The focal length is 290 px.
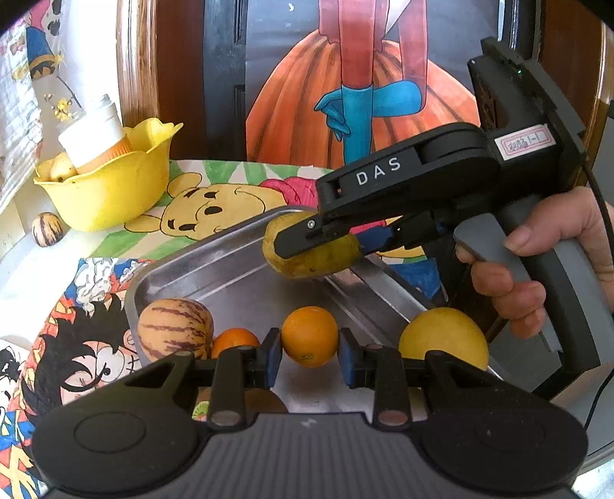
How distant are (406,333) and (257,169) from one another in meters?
0.352

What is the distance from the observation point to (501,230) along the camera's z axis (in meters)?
0.129

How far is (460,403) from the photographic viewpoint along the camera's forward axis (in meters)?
0.059

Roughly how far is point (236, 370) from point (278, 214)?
8.50 inches

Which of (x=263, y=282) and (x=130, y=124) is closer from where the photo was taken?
(x=263, y=282)

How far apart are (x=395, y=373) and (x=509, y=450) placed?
4.8 cm

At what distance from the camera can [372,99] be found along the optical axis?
1.834 feet

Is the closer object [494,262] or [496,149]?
[496,149]

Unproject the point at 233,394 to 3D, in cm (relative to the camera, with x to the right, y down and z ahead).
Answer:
(-2.1, 3.5, 7.0)

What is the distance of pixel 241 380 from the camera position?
79 millimetres

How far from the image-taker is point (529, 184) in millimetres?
110

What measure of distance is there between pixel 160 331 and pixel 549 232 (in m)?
0.216

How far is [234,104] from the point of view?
1.841ft

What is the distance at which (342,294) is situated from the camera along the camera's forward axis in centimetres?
22.9

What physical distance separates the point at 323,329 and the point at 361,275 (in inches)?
4.24

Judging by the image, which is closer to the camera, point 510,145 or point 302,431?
point 302,431

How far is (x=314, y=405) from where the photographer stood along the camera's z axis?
164mm

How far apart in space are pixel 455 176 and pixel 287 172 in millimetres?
343

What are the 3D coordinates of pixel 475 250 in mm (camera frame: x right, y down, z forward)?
(92, -9, 137)

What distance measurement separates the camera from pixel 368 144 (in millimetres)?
637

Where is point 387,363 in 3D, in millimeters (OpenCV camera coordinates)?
(27, 33, 91)

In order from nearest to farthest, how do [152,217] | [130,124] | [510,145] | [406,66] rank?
[510,145], [152,217], [130,124], [406,66]

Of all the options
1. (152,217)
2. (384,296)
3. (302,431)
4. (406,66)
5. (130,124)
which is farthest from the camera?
(406,66)
